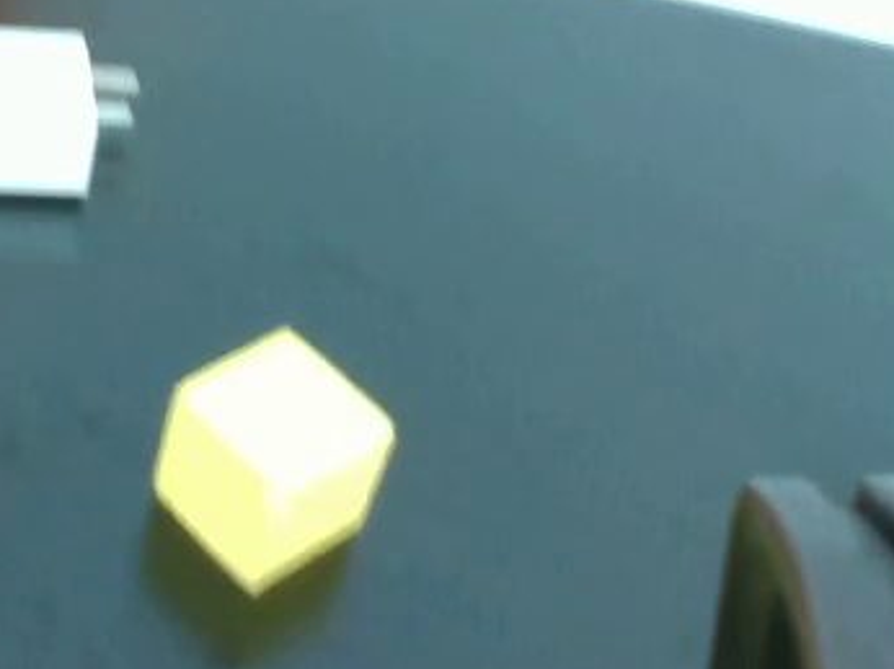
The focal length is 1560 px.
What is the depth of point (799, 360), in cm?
46.3
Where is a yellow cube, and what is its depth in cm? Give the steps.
Position in the image: (275, 453)
Edge pixels: (188, 533), (350, 381)
Apparent span = √((350 − 188)² + (533 − 381)²) = 222 px
Real span ≈ 5.1 cm
Depth = focal length × real span / apparent span = 1560 × 5.1 / 222 = 35.8 cm
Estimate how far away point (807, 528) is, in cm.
10.5
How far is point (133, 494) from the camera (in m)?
0.37
